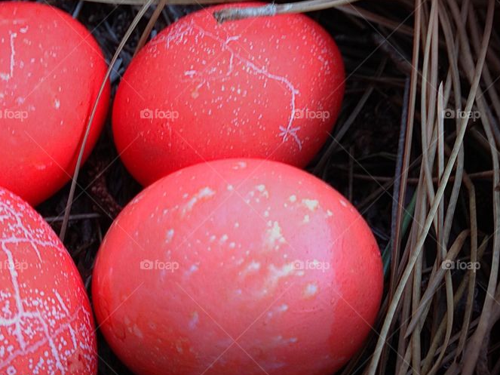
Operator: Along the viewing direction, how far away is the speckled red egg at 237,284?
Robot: I'd estimate 173 millimetres.
